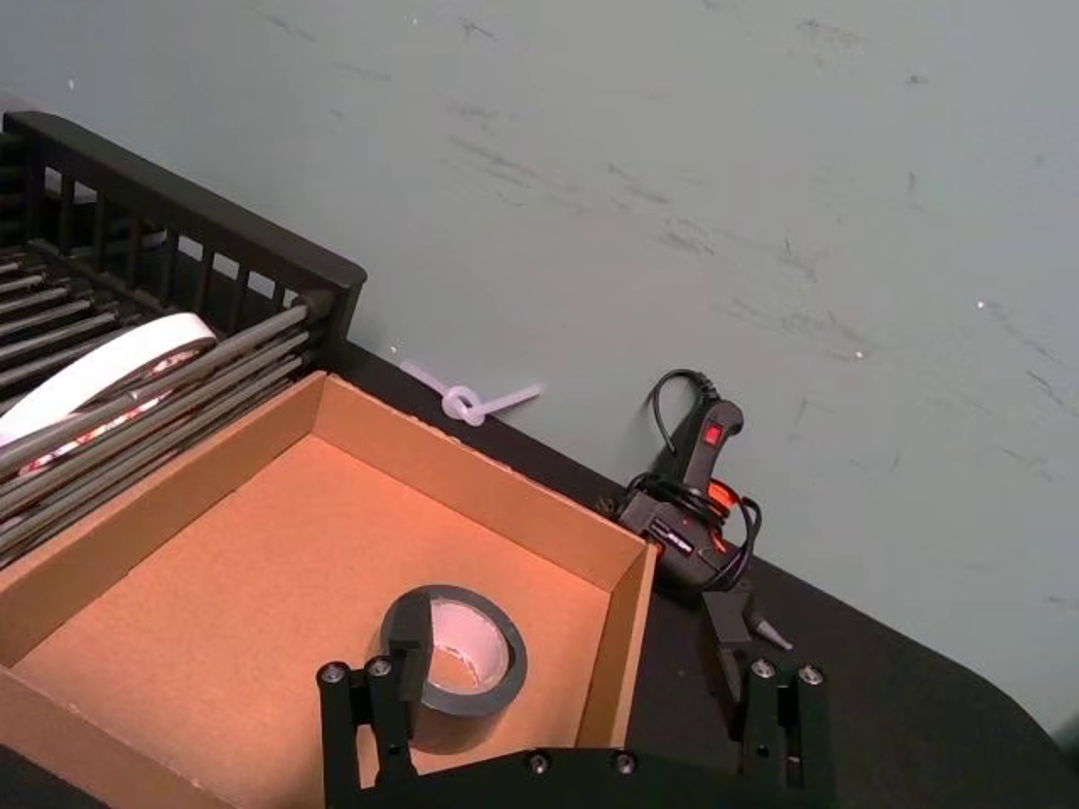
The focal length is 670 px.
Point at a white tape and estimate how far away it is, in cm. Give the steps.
Position in the image: (162, 344)
Opposite edges: (89, 353), (108, 393)
Size in pixels = sqrt((108 - 89)^2 + (393 - 353)^2) = 44 px
True size ≈ 1.5 cm
Distance = focal length * true size / size in pixels = 670 * 1.5 / 44 = 22.8 cm
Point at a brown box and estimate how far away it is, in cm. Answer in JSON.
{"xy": [171, 627], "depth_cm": 24.5}
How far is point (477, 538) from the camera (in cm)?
35.2
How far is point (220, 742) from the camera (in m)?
0.219
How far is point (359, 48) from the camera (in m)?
0.394
